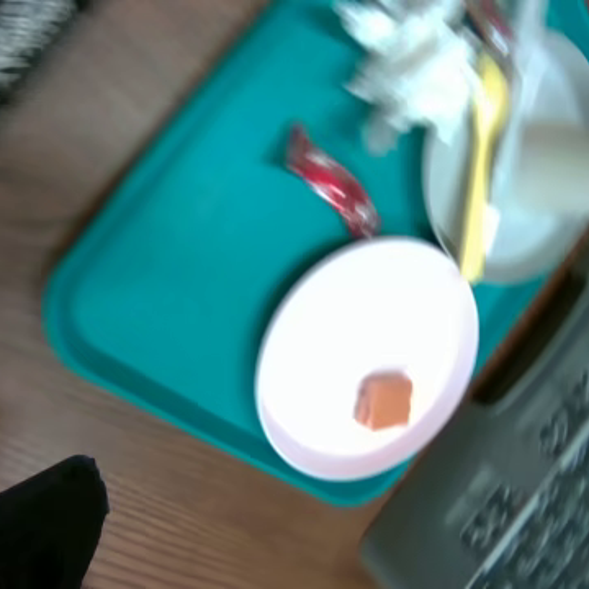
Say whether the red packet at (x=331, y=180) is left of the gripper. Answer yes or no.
Yes
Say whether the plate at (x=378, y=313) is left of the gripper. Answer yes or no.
No
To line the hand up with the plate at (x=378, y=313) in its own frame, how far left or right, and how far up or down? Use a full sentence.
Aligning the claw with the plate at (x=378, y=313) in the gripper's own frame takes 1.7cm to the right and 11.4cm down.
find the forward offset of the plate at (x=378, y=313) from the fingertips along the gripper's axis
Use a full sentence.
For the fingertips to be even with the plate at (x=378, y=313), the arm must advance 28.0cm.
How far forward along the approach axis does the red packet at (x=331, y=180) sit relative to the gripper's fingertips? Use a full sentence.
In the gripper's forward direction, the gap from the tips to the red packet at (x=331, y=180) measures 26.5cm.
